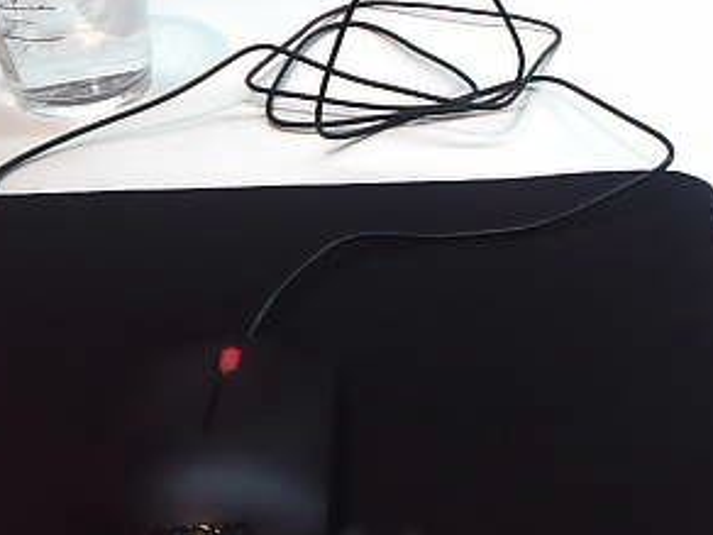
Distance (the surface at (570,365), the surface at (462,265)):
0.06 m
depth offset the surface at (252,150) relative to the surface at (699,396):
0.14 m
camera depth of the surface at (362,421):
0.32 m
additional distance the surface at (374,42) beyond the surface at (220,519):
0.28 m
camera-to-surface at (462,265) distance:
0.38 m
